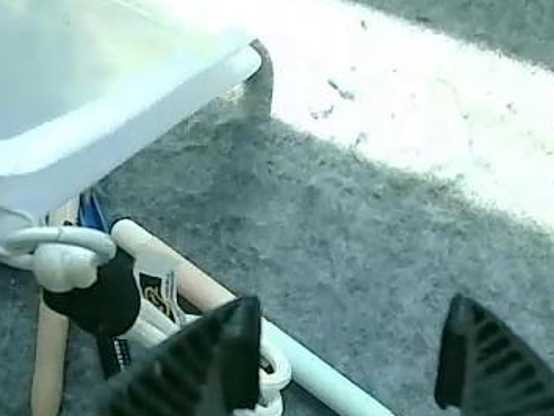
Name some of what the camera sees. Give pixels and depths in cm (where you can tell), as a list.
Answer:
- black toggle (94, 293)
- white pen (321, 385): 26.3 cm

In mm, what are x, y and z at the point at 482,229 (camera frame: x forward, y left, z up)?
(285, -84, -9)

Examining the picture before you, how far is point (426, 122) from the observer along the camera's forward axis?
0.992 ft

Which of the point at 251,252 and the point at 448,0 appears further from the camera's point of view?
the point at 448,0

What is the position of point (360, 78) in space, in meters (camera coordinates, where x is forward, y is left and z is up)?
(0.311, -0.037, 0.058)

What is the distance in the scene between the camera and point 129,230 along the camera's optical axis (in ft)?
0.920

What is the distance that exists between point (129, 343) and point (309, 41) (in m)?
0.152

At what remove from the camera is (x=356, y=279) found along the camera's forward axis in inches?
11.04

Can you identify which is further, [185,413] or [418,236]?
[418,236]

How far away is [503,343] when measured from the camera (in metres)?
0.111

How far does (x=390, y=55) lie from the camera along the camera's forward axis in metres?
0.315

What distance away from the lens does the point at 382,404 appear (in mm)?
264

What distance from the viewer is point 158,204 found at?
294 mm

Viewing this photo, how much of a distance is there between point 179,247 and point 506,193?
137 millimetres

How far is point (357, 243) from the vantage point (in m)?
0.285

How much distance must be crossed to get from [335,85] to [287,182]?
5.1cm

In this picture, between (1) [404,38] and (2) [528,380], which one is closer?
(2) [528,380]

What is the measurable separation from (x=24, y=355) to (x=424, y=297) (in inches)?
6.13
